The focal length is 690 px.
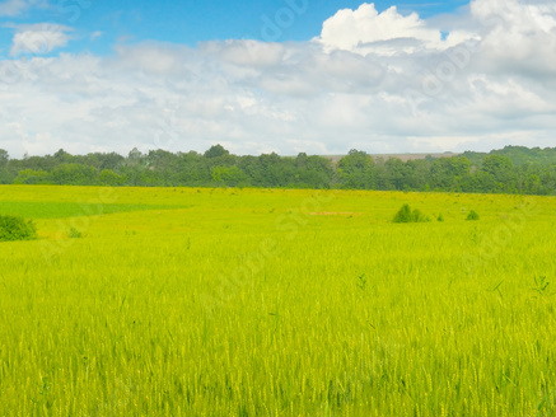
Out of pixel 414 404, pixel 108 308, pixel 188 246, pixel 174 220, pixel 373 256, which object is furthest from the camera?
pixel 174 220

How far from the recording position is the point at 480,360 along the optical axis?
5240 millimetres

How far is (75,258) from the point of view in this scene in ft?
67.5

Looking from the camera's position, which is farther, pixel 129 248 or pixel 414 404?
pixel 129 248

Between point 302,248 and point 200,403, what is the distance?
53.0 ft

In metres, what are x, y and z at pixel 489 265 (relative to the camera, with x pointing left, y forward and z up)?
(-4.20, 13.14, -1.14)

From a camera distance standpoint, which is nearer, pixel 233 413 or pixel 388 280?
pixel 233 413

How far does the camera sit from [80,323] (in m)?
8.79

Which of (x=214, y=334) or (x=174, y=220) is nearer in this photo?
(x=214, y=334)

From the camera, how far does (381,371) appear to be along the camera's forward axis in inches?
211

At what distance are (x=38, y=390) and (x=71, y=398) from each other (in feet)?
1.87

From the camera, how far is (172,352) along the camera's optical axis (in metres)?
6.74

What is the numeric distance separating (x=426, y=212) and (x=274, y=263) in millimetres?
63033

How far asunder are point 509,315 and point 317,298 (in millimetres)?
3194

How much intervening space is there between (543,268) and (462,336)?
21.8 feet

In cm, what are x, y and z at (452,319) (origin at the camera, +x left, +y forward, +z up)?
(-192, 731, -123)

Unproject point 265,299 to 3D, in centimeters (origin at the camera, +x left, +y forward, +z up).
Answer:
(15, 994, -132)

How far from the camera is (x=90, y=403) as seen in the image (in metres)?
4.98

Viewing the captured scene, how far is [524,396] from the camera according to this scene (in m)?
4.26

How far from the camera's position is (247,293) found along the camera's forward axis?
10.8 metres

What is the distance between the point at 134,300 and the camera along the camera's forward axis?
1086 cm

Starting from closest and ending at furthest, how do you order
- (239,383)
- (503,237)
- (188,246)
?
(239,383)
(503,237)
(188,246)

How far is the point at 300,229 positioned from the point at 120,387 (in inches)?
1270
